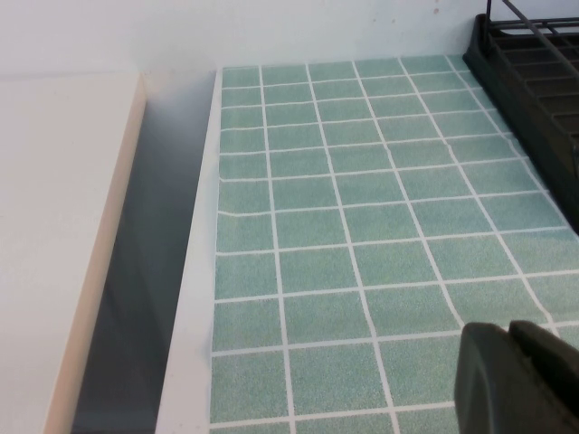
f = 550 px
Is point (90, 124) or is point (516, 165) the farther one from the camera? point (90, 124)
Figure out whether point (510, 122) or point (380, 238) is nearer the camera. I'd say point (380, 238).
Need depth of point (317, 368) from the camera. Maybe 29.6 centimetres.
So how far away from us is point (147, 287) in this picture? Roughly 74.5 centimetres.
